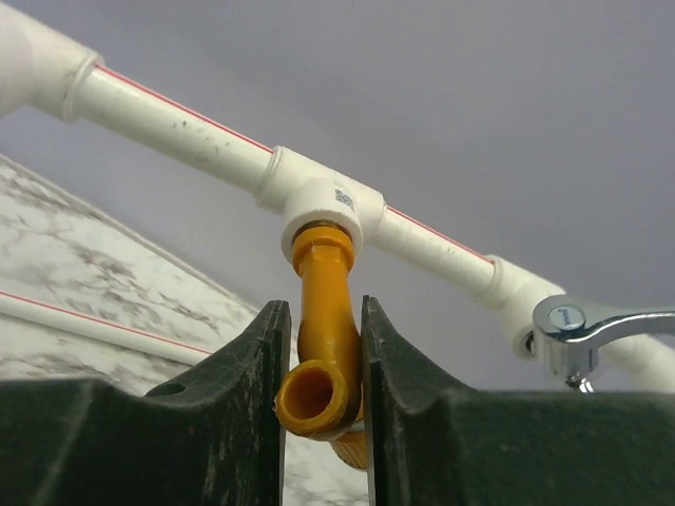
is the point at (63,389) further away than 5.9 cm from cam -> Nope
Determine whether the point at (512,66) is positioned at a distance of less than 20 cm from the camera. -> Nope
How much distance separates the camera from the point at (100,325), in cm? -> 49.3 cm
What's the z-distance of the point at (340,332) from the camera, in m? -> 0.135 m
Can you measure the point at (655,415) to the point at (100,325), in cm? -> 56.2 cm
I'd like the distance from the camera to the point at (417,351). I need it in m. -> 0.094 m
